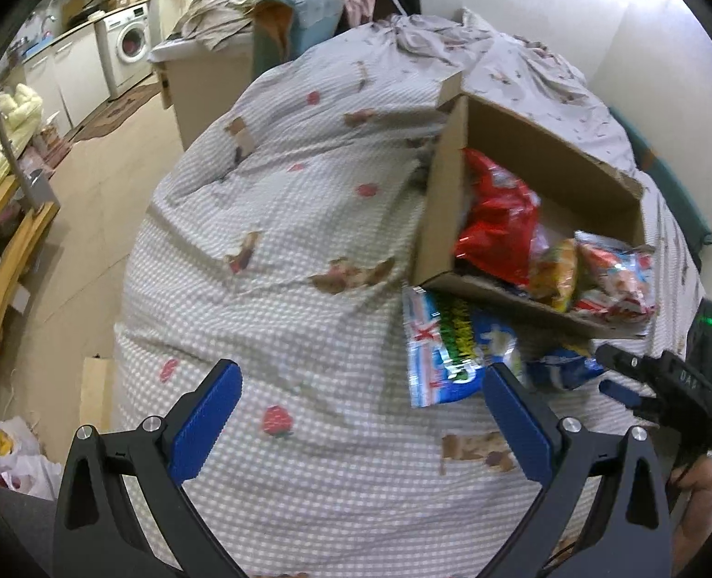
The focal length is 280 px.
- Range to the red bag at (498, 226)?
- Approximately 0.179 meters.
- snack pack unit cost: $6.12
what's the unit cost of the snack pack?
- The snack pack unit cost is $6.12.
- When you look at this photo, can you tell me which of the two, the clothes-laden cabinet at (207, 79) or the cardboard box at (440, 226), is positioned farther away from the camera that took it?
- The clothes-laden cabinet.
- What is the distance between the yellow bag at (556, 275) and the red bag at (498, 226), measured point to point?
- Approximately 0.099 meters.
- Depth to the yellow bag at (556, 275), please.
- Approximately 0.217 meters.
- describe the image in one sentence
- A gripper with blue pads is over a bed with a patterned sheet, where an open box of snack packets sits with more packets beside it and a washing machine is visible in the background.
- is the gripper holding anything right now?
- No, the jaws are open and nothing is gripped between them.
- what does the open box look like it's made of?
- Brown cardboard
